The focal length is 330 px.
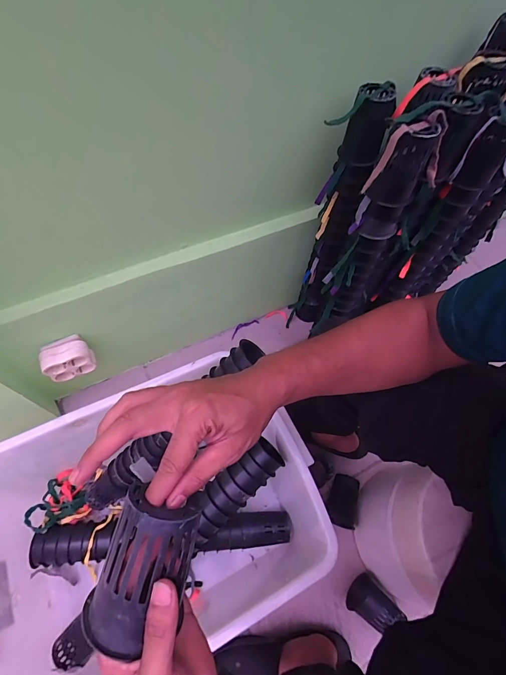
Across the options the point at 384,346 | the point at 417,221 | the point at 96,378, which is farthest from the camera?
the point at 96,378

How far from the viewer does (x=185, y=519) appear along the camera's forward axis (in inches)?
9.51

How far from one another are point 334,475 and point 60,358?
2.189ft

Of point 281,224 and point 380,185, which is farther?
point 281,224

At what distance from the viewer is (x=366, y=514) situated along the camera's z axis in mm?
715

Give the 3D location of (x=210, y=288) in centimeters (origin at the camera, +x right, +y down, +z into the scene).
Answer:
(-10.7, -12.3, 83.8)

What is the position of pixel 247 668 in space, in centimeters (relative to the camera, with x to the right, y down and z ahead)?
(-1.1, 61.4, 61.6)

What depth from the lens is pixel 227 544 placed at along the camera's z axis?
2.225 feet

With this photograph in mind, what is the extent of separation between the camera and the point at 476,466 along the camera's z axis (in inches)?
16.65

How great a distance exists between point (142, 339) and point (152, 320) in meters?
0.077

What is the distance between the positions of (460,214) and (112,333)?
0.781 metres

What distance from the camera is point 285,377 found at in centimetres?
30.9

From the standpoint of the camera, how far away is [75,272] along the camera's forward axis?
2.161ft

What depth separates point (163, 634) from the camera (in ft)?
0.730

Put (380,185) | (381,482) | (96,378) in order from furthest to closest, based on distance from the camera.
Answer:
(96,378), (381,482), (380,185)

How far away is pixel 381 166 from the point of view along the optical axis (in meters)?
0.475

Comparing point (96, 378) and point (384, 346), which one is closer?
point (384, 346)

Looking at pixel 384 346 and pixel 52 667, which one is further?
pixel 52 667

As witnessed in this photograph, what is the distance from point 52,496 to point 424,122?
0.943 metres

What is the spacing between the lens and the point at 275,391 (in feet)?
0.992

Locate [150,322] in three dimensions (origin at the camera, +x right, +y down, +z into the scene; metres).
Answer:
(-0.259, -0.037, 0.833)

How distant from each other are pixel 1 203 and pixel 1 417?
1.413 feet

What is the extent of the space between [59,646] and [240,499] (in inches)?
16.94
